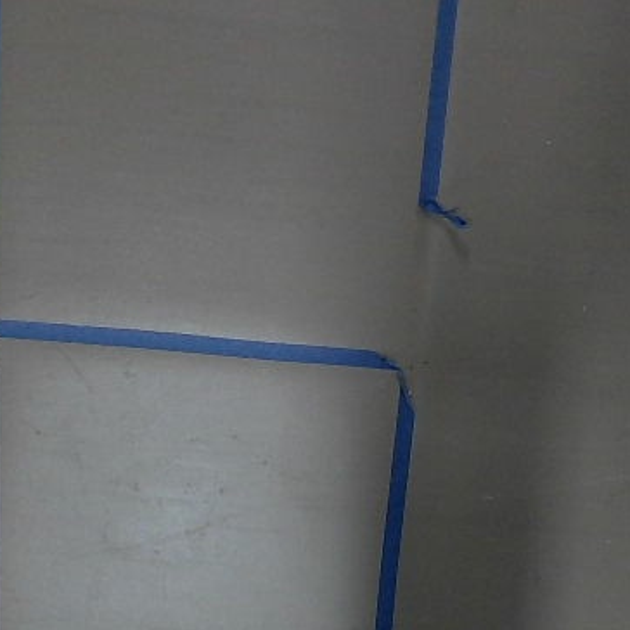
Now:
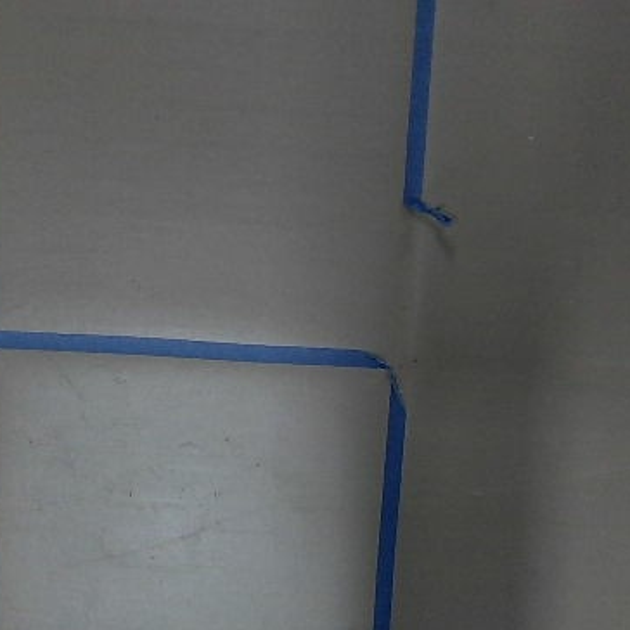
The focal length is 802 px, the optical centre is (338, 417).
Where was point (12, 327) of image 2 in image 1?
[24, 317]
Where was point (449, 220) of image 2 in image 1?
[463, 223]
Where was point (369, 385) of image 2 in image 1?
[378, 385]
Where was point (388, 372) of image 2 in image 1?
[398, 374]
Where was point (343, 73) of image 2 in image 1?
[362, 72]
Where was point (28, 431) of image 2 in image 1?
[36, 422]
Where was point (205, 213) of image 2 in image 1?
[219, 209]
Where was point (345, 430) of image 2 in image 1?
[353, 430]
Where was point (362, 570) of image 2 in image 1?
[366, 571]
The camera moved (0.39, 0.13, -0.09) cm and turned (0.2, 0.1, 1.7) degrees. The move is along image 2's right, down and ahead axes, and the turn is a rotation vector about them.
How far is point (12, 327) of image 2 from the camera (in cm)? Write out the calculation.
Same point in image 1: (24, 317)
Lens distortion: small
Without the rotation = (24, 317) rotated by (-0.2, -0.1, -1.7) degrees = (20, 329)
Shift in x = 20 − 12 = 8 px, too small to triangulate
Estimated depth ≈ 44.7 cm
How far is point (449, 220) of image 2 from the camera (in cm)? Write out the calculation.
Same point in image 1: (463, 223)
Lens distortion: small
Without the rotation = (463, 223) rotated by (-0.2, -0.1, -1.7) degrees = (456, 222)
Shift in x = 456 − 449 = 7 px, too small to triangulate
Estimated depth ≈ 43.7 cm
